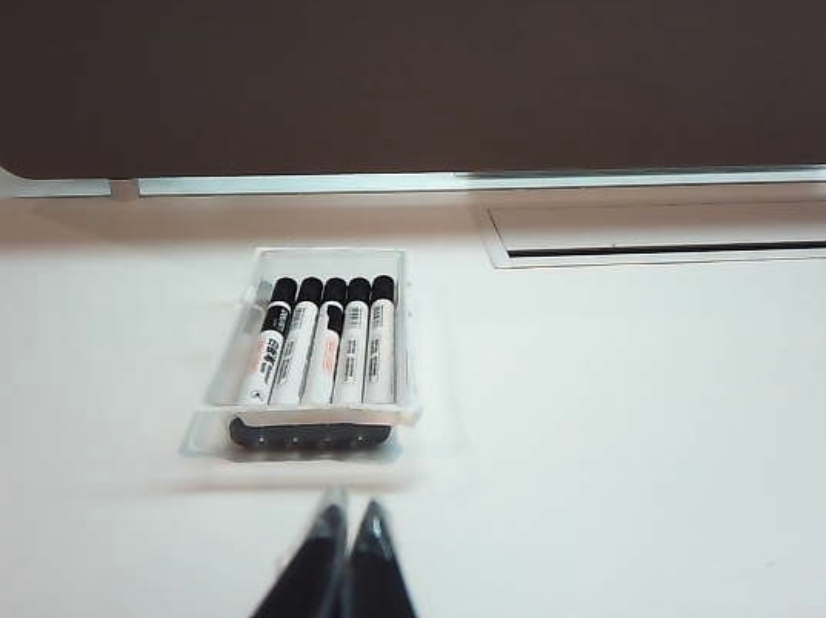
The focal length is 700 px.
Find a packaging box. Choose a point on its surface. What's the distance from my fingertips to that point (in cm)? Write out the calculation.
Where the fingertips would meet: pixel (350, 530), depth ≈ 9.5 cm
Packaging box: pixel (331, 257), depth ≈ 48.9 cm
Ahead = object depth - fingertip depth = 48.9 - 9.5 = 39.4 cm
Right of the fingertips ≈ -5.2 cm
Down from the fingertips ≈ -3.3 cm
Straight-line distance = √(ahead² + right² + down²) = √(39.4² + (-5.2)² + (-3.3)²) = 39.9 cm
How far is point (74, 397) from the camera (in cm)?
37.3
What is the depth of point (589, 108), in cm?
60.3
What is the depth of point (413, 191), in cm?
64.4
